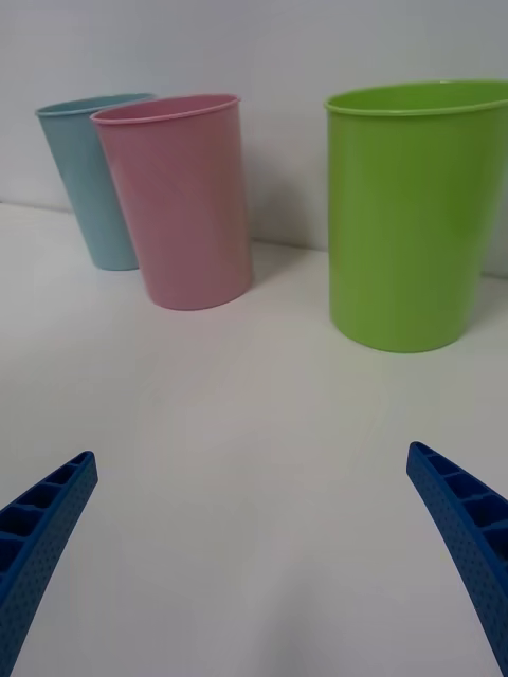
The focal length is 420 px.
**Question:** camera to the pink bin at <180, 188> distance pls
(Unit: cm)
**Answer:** 42.6 centimeters

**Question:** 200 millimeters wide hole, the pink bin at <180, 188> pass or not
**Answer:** Yes

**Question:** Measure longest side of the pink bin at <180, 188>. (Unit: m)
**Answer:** 0.264 meters

